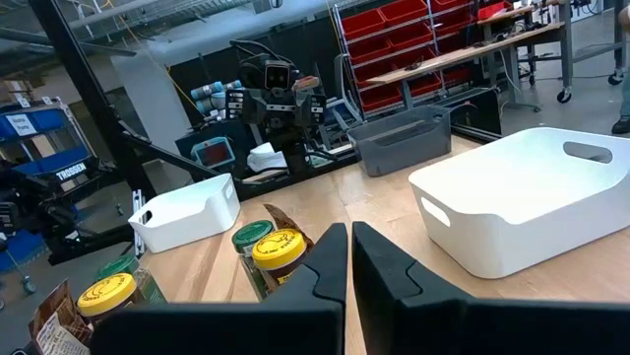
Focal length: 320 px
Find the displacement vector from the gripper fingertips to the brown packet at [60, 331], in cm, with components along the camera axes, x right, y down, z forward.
(-25.5, 12.7, 19.3)
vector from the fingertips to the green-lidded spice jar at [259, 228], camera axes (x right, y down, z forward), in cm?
(-6.9, 3.2, 22.0)
